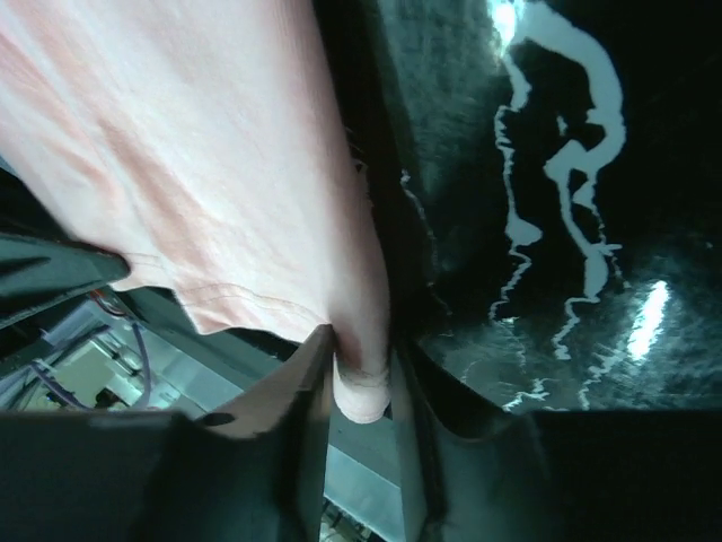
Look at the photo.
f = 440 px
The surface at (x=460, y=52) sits 6.8 centimeters from the camera.
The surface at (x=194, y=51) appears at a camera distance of 9.7 centimeters.
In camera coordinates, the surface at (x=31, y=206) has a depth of 24.1 centimeters.
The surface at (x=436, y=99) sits 7.7 centimeters from the camera.
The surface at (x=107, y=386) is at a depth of 137.5 centimeters.
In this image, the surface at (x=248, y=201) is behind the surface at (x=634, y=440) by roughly 10.0 centimeters.
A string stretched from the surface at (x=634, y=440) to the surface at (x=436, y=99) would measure 6.2 centimeters.
